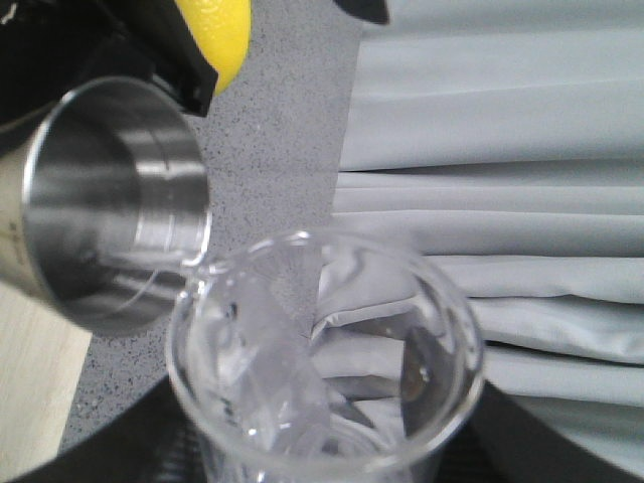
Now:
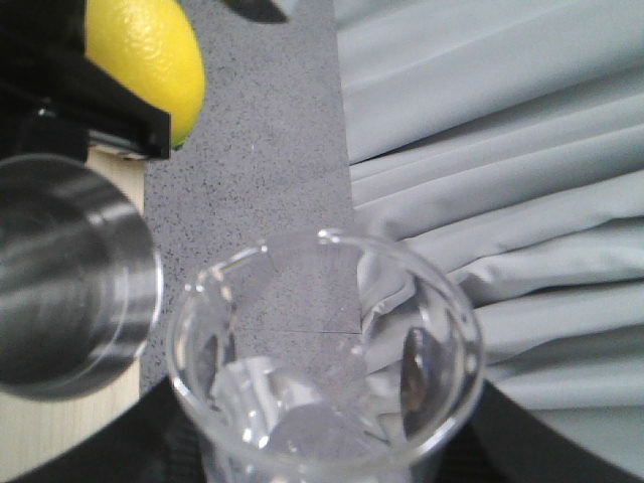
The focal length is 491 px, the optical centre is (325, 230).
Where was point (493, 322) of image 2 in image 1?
hidden
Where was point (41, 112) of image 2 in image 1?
[118, 35]
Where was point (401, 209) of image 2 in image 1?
[377, 229]
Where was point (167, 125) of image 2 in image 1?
[213, 84]
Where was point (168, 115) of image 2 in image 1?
[217, 74]
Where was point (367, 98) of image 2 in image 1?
[374, 113]
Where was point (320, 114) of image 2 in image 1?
[326, 114]
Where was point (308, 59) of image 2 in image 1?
[330, 58]
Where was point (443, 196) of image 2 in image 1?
[420, 228]
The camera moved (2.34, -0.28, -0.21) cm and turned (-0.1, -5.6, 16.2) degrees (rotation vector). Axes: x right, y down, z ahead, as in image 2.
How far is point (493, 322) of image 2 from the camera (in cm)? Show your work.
In image 1: hidden, so can't triangulate
Depth ~ 46.8 cm
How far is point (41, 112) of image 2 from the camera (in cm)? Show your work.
In image 1: (118, 35)
Lens distortion: small
With the camera's turn undone = (118, 35) rotated by (0.1, 5.6, -16.2) degrees = (128, 98)
Parallax in x = 128 - 41 = 87 px
Pixels from centre = 128 - 325 = -197 px
Depth = (focal length * move right - pixels from centre * move ahead) / parallax = (491 * 2.34 - (-197) * (-0.21)) / 87 = (1148.94 - 41.37) / 87 = 1107.57 / 87 = 12.7 cm
